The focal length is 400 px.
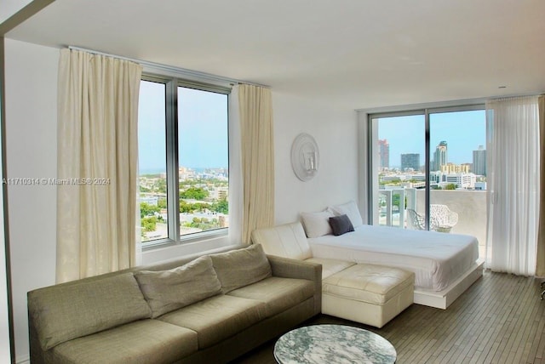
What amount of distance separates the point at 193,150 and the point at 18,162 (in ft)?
5.66

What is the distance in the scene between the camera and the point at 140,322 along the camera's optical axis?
286 centimetres

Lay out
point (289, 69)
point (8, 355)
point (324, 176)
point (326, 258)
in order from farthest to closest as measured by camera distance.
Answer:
point (324, 176) > point (326, 258) > point (289, 69) > point (8, 355)

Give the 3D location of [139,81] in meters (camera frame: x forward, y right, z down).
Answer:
(3.51, -1.17, -0.88)

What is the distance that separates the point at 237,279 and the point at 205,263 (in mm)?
364

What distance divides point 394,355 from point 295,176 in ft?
10.9

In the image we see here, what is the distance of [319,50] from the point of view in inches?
129

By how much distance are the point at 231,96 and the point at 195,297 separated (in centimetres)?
230

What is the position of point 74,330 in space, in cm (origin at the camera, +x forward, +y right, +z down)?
(257, -127, 95)

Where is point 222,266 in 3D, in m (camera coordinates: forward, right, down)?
(3.68, -0.46, 0.78)

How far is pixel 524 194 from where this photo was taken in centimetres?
547

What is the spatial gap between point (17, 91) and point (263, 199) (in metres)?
2.70

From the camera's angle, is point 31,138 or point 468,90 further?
point 468,90

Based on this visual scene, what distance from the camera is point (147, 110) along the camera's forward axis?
153 inches

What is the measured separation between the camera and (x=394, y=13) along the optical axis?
2.50m

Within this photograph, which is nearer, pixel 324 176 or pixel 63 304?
pixel 63 304

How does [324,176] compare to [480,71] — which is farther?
[324,176]

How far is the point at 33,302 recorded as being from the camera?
8.63 feet

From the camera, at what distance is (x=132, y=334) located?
104 inches

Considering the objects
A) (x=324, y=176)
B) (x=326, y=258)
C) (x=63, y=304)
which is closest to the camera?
(x=63, y=304)

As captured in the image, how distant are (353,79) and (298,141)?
54.7 inches

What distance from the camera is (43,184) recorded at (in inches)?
120

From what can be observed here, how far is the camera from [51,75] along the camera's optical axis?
3086 mm
